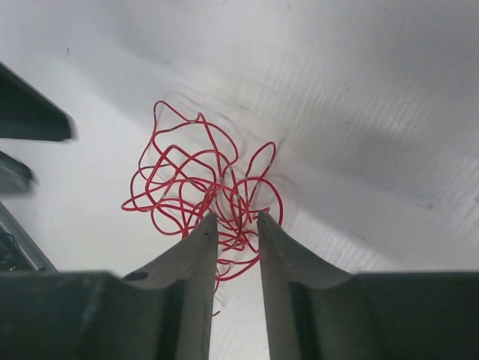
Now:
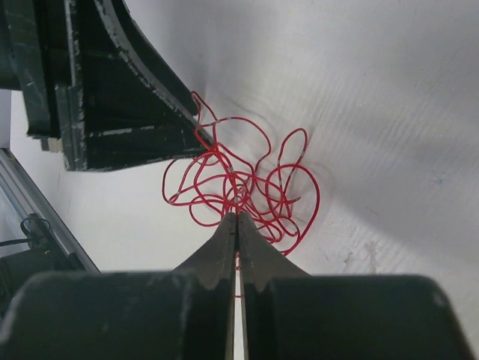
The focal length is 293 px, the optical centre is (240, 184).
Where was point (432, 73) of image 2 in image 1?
[421, 90]
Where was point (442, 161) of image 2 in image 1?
[433, 185]
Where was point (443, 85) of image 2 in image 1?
[433, 104]
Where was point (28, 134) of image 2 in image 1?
moved
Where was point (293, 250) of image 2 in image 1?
hidden
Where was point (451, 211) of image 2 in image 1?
[442, 237]
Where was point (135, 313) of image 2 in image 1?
on the gripper
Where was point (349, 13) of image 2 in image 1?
[331, 20]
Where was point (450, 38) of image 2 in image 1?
[441, 53]
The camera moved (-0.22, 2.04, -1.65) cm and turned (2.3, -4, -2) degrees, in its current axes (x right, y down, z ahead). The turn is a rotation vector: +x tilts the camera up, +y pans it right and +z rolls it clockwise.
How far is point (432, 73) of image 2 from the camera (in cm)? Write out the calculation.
Match in image 1: (421, 90)
Lens distortion: small
Without the rotation = (421, 90) rotated by (-2.3, 4, 2) degrees = (451, 106)
Parallax in y = 106 − 73 = 33 px
Pixels from centre = 106 − 184 = -78 px
Depth = (focal length × move down − pixels from centre × move ahead) / parallax = (293 × 2.04 − (-78) × (-1.65)) / 33 = (597.72 − 128.7) / 33 = 469.02 / 33 = 14.2 cm
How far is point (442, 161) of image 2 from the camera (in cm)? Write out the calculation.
Match in image 1: (433, 185)
Lens distortion: small
Without the rotation = (433, 185) rotated by (-2.3, 4, 2) degrees = (464, 205)
Parallax in y = 205 − 161 = 44 px
Pixels from centre = 205 − 184 = 21 px
Depth = (focal length × move down − pixels from centre × move ahead) / parallax = (293 × 2.04 − 21 × (-1.65)) / 44 = (597.72 − (-34.65)) / 44 = 632.37 / 44 = 14.4 cm
